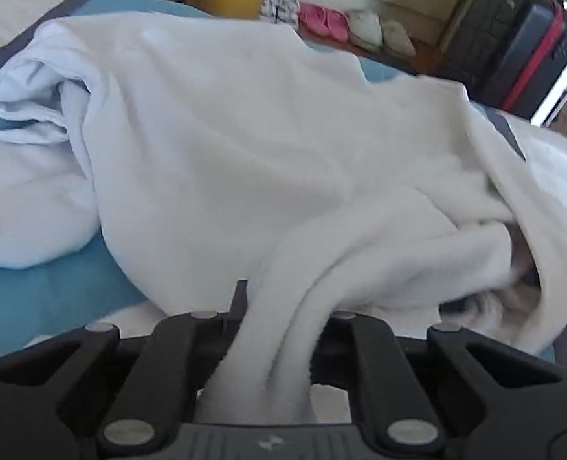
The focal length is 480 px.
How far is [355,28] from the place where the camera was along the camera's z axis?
167.6 centimetres

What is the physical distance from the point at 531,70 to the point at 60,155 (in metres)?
1.17

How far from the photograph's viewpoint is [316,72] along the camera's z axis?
438 mm

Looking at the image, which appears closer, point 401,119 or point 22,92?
point 22,92

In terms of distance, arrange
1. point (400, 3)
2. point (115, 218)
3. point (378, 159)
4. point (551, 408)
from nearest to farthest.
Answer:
point (551, 408)
point (115, 218)
point (378, 159)
point (400, 3)

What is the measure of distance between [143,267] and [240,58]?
25.6cm

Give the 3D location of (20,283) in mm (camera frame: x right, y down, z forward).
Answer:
(-153, 35, 252)

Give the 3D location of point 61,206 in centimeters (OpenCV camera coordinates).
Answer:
(-13.5, -1.2, 27.3)

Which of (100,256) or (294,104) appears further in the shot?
(294,104)

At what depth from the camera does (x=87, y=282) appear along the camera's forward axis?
261mm

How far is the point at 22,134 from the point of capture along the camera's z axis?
27.9 centimetres

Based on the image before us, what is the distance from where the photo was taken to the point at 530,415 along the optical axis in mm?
66

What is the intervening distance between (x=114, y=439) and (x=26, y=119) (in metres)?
0.29

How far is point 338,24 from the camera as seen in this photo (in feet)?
5.55

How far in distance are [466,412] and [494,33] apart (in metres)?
1.27

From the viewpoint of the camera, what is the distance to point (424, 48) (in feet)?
6.06

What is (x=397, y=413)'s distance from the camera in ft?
0.23

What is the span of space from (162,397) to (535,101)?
1.33 meters

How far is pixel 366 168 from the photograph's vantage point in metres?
0.34

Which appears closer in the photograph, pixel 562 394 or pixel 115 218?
pixel 562 394

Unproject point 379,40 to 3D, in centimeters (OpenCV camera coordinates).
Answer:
(36.3, -69.9, 167.1)

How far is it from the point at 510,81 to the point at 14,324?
123.2cm

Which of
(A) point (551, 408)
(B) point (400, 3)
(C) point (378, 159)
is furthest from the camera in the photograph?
(B) point (400, 3)
